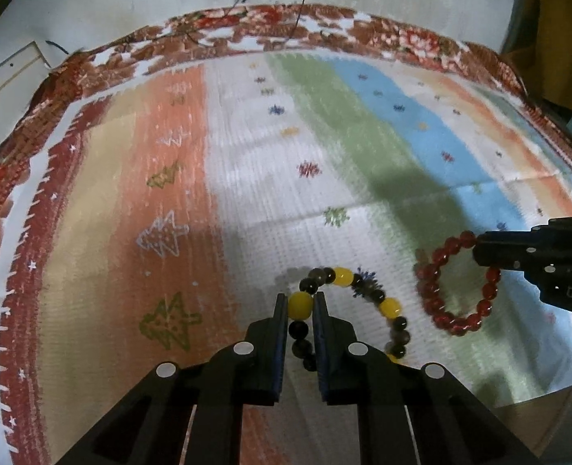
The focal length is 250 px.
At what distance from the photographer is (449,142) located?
27.9 cm

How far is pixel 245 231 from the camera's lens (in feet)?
0.594

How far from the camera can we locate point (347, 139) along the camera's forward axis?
257mm

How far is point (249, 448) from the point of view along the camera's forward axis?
0.315 ft

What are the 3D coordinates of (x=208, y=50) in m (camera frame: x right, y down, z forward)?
(-0.182, -0.415, 0.439)

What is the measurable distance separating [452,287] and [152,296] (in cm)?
21.9

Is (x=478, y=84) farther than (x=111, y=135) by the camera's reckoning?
Yes

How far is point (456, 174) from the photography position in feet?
0.784

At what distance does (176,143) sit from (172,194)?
0.078 m

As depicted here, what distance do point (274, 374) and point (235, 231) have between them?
128 mm

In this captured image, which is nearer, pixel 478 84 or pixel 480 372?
pixel 480 372

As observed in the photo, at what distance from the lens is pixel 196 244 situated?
0.172m

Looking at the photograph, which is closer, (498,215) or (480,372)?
(480,372)

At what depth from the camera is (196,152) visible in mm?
230

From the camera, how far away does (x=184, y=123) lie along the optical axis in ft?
0.857

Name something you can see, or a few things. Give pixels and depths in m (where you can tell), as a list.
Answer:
- yellow-and-dark bead bracelet (389, 308)
- striped cloth (173, 176): 0.210 m
- red bracelet (438, 298)

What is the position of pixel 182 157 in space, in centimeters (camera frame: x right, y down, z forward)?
(-10.2, -7.4, 22.5)

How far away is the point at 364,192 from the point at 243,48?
1.547ft
